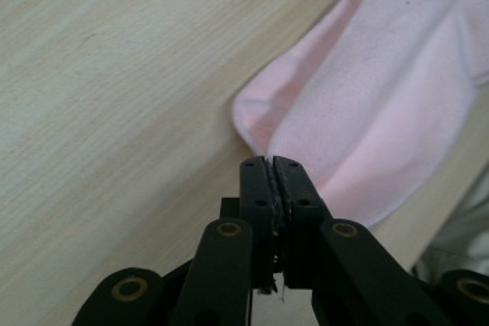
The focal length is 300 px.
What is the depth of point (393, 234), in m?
0.148
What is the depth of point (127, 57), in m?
0.131
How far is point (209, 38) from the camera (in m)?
0.141
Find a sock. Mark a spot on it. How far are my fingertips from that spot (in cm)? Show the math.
Where the fingertips would meet: pixel (268, 187), depth ≈ 11.4 cm
Sock: pixel (381, 105), depth ≈ 12.9 cm
Forward = object depth − fingertip depth = 12.9 − 11.4 = 1.5 cm
Right of the fingertips ≈ 5.0 cm
Down from the fingertips ≈ -3.4 cm
Total distance = √(forward² + right² + down²) = √(1.5² + 5.0² + (-3.4)²) = 6.2 cm
